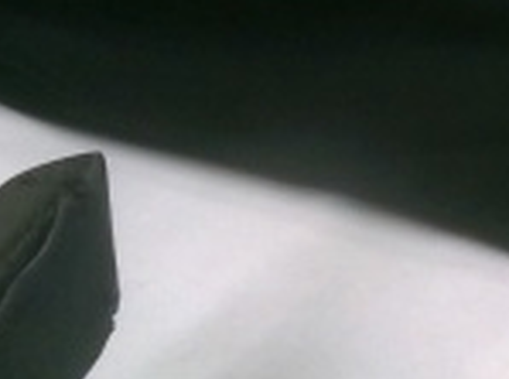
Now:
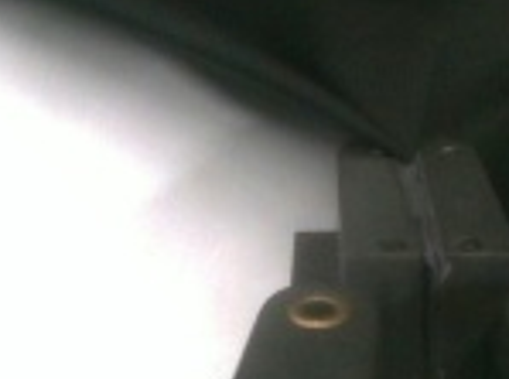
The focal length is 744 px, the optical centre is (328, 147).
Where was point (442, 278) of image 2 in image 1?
on the gripper
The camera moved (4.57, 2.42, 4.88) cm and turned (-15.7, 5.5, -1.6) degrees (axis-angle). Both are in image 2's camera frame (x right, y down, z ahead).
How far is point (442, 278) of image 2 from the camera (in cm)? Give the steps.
Match in image 1: it moves with the camera, so can't triangulate
Depth by eye: about 7.7 cm
